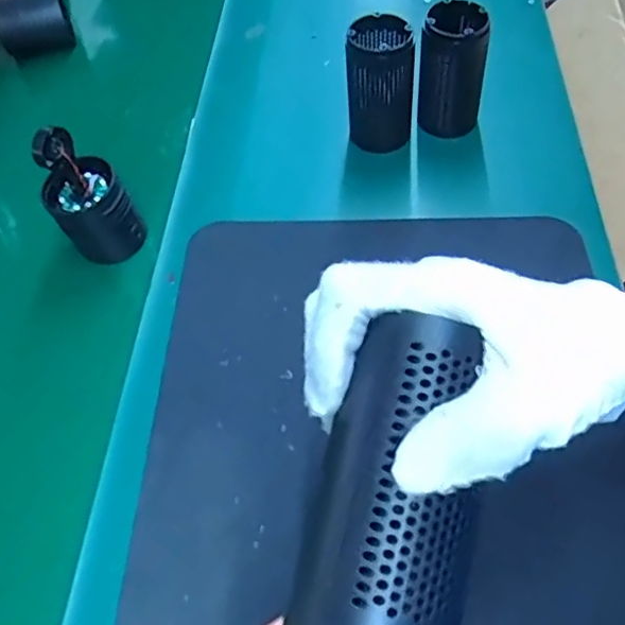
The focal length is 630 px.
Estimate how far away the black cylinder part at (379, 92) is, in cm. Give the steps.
Opposite edges: (379, 14), (379, 154)
Physical size ≈ 11.7 cm
Size in the image = 154 − 14 = 140 px
Distance from the camera = focal length × physical size ÷ size in the image = 630 × 11.7 ÷ 140 = 52.6 cm
